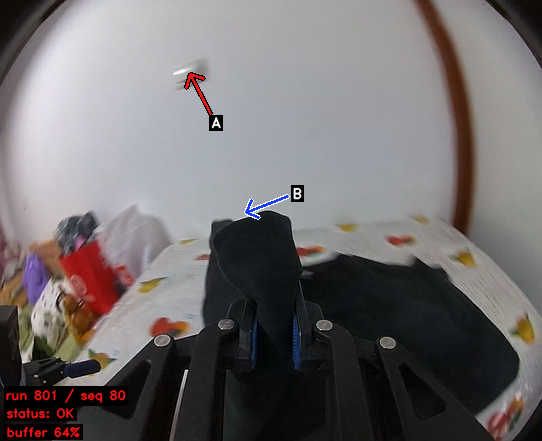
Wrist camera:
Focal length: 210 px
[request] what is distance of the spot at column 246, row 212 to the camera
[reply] around 606 mm
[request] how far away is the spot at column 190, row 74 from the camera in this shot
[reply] around 440 mm
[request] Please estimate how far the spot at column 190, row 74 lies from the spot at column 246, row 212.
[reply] around 460 mm
